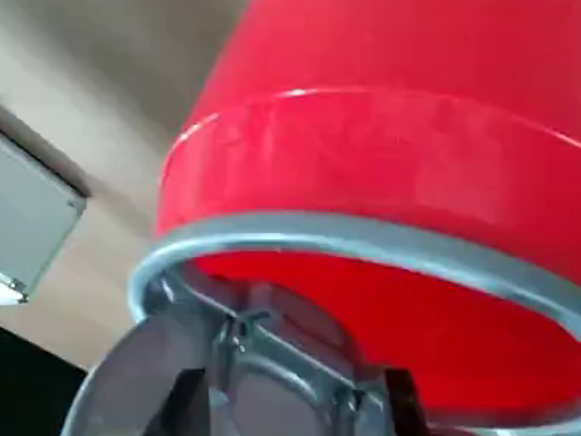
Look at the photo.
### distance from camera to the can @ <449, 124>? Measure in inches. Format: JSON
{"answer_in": 4.9}

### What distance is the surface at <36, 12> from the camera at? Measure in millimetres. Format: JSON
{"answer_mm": 403}

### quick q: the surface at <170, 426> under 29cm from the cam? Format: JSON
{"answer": true}

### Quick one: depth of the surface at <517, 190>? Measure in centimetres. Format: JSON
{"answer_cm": 12.2}

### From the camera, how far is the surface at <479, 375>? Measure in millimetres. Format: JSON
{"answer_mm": 215}

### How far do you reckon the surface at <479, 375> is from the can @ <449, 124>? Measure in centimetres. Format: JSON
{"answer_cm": 12.5}

